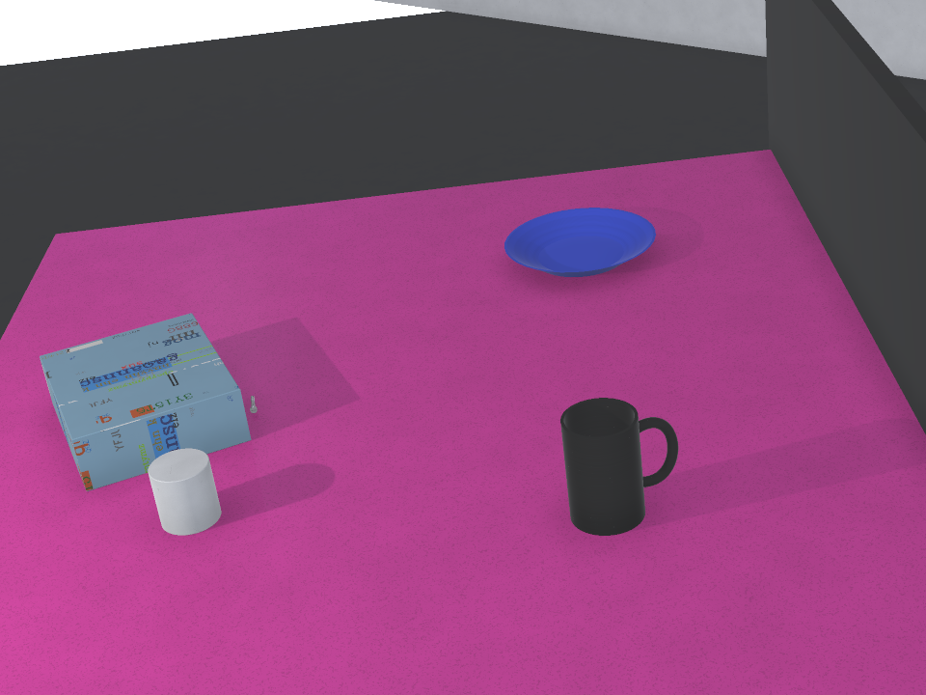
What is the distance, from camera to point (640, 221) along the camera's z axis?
6.192ft

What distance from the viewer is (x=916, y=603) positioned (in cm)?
123.3

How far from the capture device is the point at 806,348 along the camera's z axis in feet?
5.286

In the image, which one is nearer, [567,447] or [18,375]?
[567,447]

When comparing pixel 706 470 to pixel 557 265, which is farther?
pixel 557 265

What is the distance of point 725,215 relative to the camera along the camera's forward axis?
6.321 feet

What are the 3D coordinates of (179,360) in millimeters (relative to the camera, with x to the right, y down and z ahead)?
(-298, 14, 1623)

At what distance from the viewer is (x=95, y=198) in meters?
4.644

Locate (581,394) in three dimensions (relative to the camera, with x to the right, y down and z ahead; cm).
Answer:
(12.2, 4.8, 158.5)

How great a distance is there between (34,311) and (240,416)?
0.486 metres

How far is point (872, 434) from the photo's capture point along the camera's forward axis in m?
1.455

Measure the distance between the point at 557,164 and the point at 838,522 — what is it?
3.178 meters

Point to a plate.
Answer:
[580,241]

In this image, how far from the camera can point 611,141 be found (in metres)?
4.553

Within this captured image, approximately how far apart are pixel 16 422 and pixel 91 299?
29.4cm

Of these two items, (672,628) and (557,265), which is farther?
(557,265)

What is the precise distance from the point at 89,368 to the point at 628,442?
0.622 meters

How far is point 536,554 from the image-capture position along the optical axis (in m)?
1.352

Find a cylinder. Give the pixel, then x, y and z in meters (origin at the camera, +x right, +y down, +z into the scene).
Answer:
(184, 491), at (-0.257, 0.133, 1.421)
